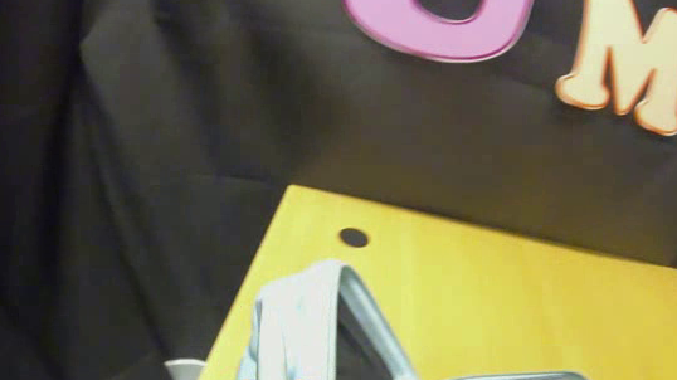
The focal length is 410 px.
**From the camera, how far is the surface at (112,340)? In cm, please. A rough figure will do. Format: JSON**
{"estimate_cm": 75}

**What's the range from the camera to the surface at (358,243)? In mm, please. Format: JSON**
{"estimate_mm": 689}

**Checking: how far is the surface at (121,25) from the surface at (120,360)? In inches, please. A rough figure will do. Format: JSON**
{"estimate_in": 33}

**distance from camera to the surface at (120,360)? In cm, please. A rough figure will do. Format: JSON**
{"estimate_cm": 77}

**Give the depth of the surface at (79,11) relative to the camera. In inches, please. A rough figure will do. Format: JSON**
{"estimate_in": 20}

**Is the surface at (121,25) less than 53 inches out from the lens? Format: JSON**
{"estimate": true}

